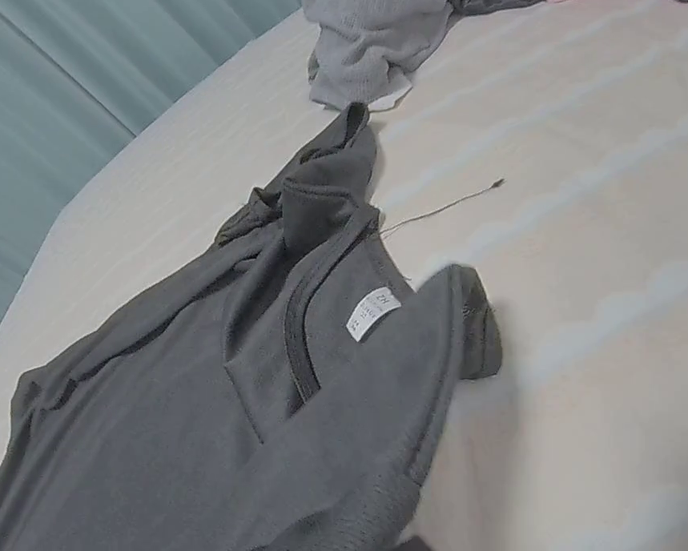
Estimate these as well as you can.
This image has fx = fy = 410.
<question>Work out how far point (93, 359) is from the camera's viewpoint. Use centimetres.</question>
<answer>I'd say 35.2 cm.</answer>
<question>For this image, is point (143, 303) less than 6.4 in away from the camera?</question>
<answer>Nope</answer>
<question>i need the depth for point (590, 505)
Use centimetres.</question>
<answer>About 11.9 cm.</answer>
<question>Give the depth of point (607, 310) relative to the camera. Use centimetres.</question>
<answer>16.5 cm or so.</answer>
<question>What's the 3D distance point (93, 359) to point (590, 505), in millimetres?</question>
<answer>Around 405 mm.</answer>
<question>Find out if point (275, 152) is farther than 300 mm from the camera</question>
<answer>Yep</answer>
